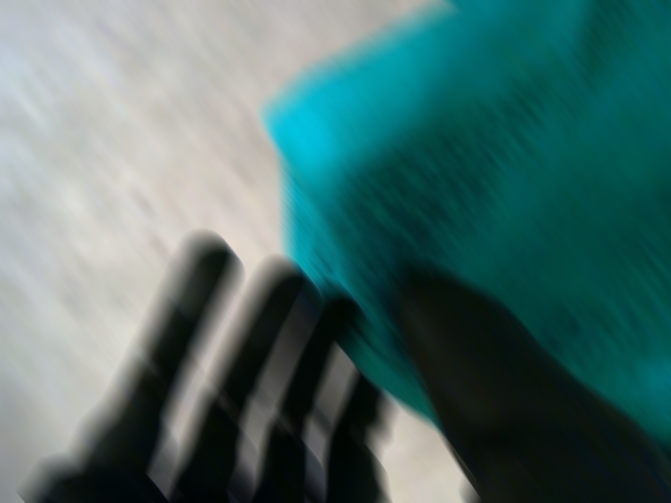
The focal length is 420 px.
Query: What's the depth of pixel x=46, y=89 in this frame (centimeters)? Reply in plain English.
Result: Estimated at 62.9 centimetres.
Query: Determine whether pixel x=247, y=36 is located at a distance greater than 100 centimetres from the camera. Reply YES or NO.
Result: NO
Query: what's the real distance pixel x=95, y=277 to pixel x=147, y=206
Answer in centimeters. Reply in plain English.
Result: It comes to 17.6 centimetres.
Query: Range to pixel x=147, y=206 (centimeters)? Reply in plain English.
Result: Around 62.9 centimetres.
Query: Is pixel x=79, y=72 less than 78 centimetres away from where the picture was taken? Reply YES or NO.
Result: YES
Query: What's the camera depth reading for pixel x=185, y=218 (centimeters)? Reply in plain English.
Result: About 61.4 centimetres.
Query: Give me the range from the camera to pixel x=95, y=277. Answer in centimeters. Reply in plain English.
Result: Maybe 70.0 centimetres.
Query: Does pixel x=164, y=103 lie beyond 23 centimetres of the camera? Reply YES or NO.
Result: YES
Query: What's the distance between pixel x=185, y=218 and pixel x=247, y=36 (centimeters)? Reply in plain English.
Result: About 26.1 centimetres.
